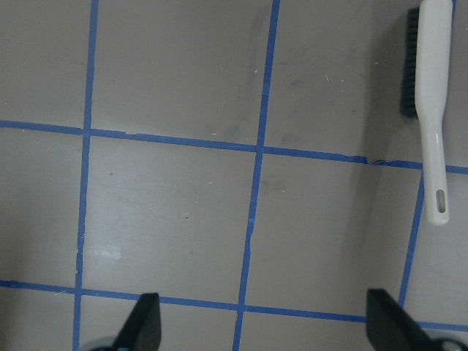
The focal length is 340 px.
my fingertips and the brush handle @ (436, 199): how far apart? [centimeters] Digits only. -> 33.3
